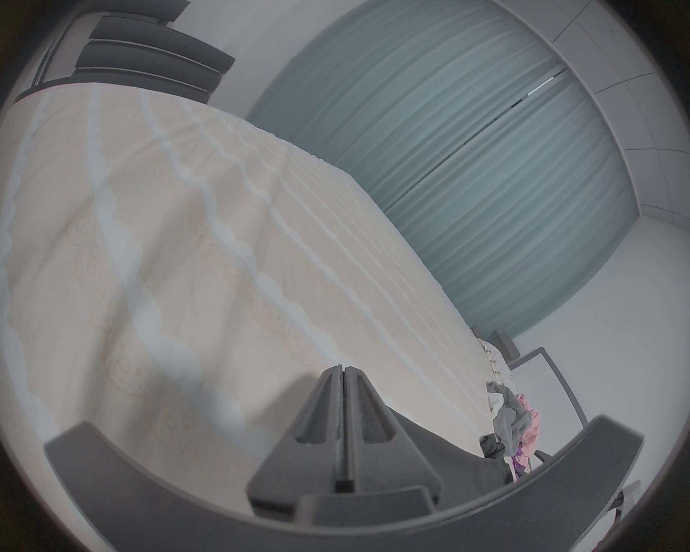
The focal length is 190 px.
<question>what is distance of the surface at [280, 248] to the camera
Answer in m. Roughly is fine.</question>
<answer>Estimated at 0.17 m.</answer>
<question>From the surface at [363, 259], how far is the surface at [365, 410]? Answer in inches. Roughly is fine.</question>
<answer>They're about 10 in apart.</answer>
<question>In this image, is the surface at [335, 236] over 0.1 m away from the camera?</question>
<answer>yes</answer>
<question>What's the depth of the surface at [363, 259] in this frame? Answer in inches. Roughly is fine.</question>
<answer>That's 12 in.</answer>
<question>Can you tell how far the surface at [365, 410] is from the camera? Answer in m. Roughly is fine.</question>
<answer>0.06 m.</answer>
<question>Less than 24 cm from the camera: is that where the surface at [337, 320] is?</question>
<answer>yes</answer>
